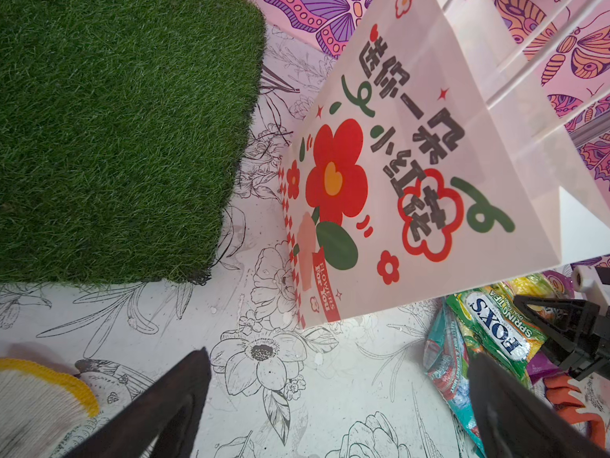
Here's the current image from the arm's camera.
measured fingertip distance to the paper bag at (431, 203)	0.10 meters
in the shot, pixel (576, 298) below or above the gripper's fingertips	above
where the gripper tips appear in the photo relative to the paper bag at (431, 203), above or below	below
